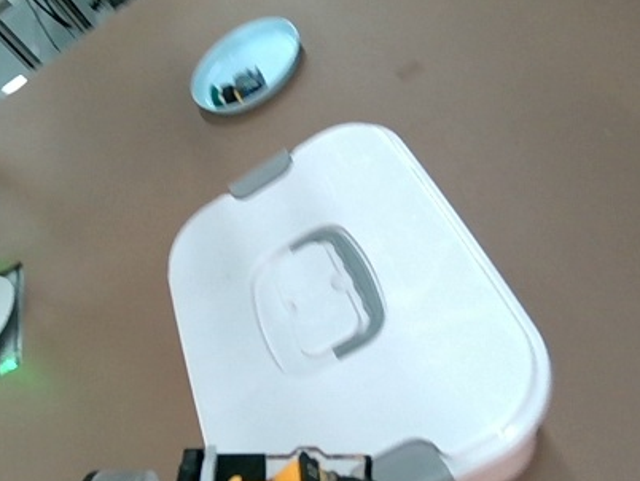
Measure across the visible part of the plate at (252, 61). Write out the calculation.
Real span ≈ 18.3 cm
Opposite edges: (205, 109), (290, 23)
Apparent span = sqrt((290 - 205)^2 + (109 - 23)^2) = 121 px
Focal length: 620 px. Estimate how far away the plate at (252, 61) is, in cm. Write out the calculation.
Depth = focal length * real span / apparent span = 620 * 18.3 / 121 = 93.8 cm
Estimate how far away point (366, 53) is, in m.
0.836
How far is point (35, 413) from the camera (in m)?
0.781
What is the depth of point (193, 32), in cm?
108.7
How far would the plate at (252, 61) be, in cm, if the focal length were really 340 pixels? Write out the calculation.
Depth = focal length * real span / apparent span = 340 * 18.3 / 121 = 51.4 cm
